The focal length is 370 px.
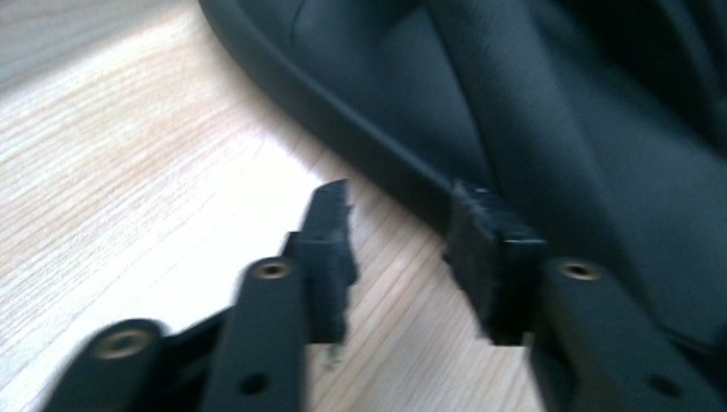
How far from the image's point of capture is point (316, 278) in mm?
74

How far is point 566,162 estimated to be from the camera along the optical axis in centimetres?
8.9

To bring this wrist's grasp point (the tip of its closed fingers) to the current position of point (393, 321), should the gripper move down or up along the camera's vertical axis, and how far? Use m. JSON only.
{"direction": "down", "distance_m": 0.036}

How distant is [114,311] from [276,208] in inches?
2.21

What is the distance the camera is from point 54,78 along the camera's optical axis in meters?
0.127

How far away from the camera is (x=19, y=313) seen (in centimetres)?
10.3

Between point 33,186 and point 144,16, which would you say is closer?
point 33,186

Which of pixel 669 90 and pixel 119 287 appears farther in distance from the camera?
pixel 669 90

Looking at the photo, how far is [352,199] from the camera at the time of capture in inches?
5.27

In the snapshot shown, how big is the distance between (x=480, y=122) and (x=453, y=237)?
0.117ft

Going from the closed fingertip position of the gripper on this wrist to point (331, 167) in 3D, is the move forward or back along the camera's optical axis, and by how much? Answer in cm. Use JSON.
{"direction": "forward", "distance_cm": 2.5}

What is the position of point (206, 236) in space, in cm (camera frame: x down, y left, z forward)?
(1.0, 5.1, 12.0)

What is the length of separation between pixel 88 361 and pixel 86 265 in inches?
2.80

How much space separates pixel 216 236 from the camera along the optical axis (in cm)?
12.0

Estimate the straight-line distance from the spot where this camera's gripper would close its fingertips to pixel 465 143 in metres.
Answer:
0.033

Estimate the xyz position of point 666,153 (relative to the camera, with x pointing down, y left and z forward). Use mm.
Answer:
(-24, -138, 168)

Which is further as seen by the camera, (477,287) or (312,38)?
(312,38)

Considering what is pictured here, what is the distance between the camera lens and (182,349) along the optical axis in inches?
2.49

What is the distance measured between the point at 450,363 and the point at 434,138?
0.075 meters

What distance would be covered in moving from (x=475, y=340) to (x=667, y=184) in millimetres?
115

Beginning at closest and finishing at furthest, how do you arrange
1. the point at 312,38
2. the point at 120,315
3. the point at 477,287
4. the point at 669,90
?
the point at 477,287, the point at 120,315, the point at 312,38, the point at 669,90

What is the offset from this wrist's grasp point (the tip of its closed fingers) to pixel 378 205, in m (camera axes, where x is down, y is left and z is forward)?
(-0.002, 0.005, 0.024)

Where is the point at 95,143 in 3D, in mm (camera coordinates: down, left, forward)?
(-21, 89, 122)

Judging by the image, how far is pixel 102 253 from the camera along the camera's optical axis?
0.112 m

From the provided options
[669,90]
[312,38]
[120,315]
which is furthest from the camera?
[669,90]

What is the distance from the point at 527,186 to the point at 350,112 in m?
0.060

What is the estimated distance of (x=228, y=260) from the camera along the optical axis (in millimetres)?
119
